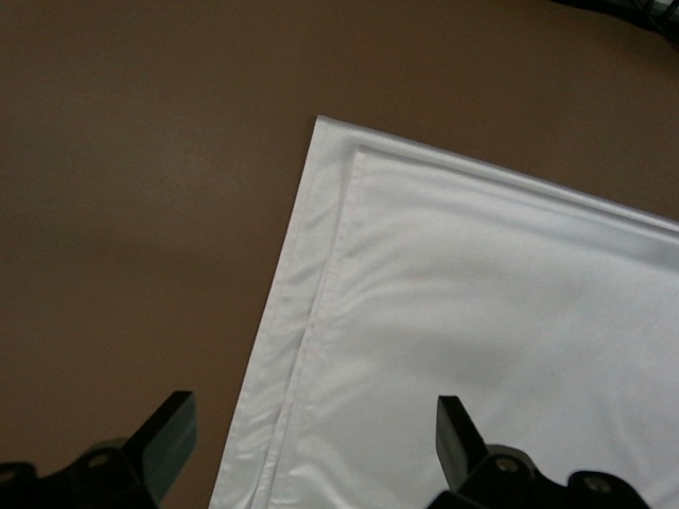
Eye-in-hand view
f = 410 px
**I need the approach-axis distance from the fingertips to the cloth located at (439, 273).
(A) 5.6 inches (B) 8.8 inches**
B

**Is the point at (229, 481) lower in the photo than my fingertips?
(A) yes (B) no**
A

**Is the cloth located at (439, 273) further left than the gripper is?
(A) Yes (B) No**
B

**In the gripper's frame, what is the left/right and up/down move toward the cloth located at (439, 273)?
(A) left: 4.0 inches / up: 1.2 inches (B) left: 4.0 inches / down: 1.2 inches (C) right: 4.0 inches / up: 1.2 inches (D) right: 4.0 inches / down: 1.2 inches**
C

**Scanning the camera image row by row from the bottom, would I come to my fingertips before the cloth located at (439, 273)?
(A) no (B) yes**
B

